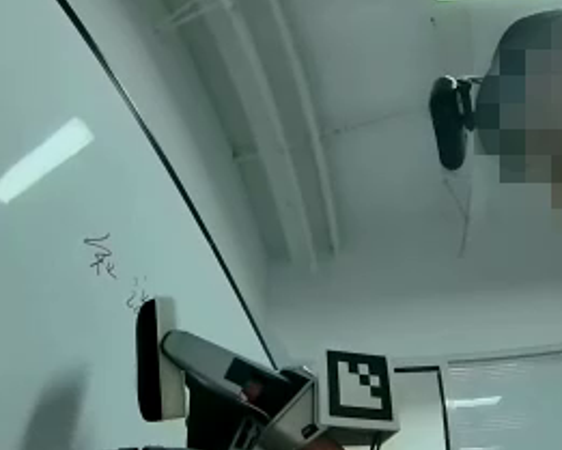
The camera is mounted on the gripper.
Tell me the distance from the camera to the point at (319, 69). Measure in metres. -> approx. 2.24 meters
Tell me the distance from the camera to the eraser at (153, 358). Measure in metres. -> approx. 0.23 meters
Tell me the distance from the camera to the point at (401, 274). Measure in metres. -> approx. 2.76 meters
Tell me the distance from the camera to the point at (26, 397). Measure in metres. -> approx. 0.19 meters
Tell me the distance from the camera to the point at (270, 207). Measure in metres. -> approx. 2.79 meters
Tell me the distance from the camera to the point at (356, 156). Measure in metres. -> approx. 2.62 meters
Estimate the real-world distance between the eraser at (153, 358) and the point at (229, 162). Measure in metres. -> approx. 2.22 meters
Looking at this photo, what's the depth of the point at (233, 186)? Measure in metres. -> approx. 2.37 meters
